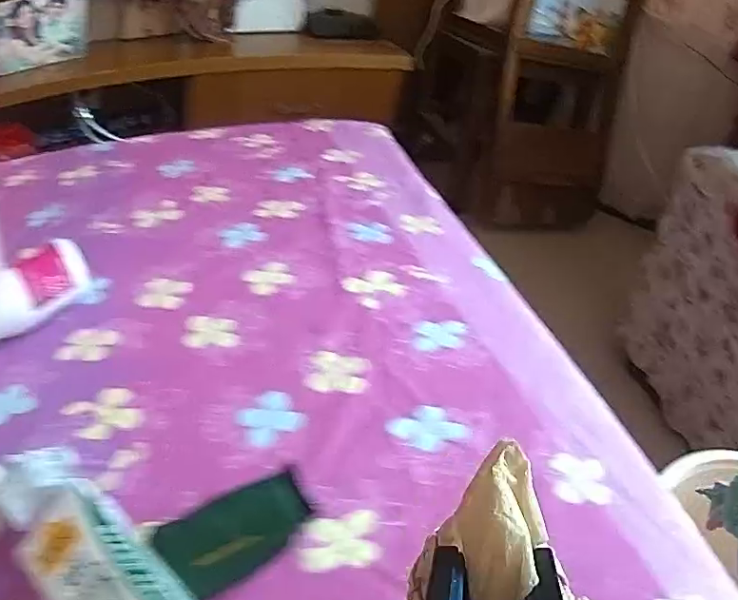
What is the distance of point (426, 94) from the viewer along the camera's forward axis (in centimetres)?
174.3

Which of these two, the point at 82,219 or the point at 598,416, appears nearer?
the point at 598,416

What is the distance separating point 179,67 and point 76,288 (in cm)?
107.9

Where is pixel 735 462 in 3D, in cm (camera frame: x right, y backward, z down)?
(34.2, -45.5, 14.2)

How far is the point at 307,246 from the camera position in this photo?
0.507 m

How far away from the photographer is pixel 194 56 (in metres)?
1.314

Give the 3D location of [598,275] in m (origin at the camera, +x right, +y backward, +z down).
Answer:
(0.583, -1.432, -0.078)

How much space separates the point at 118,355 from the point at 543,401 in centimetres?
29.3

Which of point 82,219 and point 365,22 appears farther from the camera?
point 365,22

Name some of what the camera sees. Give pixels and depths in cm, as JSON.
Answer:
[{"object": "crumpled tan paper ball", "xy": [498, 530], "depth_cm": 10.6}, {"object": "fallen white tube", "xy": [23, 301], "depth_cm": 36.9}, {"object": "pink flowered tablecloth", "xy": [270, 301], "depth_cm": 43.8}, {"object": "covered sofa", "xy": [723, 298], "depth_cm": 82.8}, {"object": "dark green packet", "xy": [232, 539], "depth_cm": 24.5}]

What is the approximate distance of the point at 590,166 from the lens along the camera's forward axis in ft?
4.969

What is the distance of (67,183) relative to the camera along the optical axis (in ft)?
1.962

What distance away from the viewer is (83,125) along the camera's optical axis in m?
1.311

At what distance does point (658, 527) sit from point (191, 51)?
1.453 m

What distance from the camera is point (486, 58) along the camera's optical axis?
137.1 cm

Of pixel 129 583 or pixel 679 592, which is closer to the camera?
pixel 129 583

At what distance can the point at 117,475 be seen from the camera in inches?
11.76

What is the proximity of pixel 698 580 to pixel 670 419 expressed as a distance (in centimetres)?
81.4
